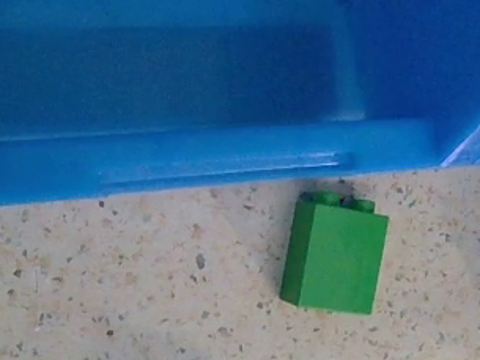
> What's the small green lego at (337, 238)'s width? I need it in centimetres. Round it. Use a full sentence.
From the image, the width of the small green lego at (337, 238) is estimated at 3 cm.
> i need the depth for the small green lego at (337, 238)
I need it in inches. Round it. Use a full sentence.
The estimated depth of the small green lego at (337, 238) from the camera is 9 in.
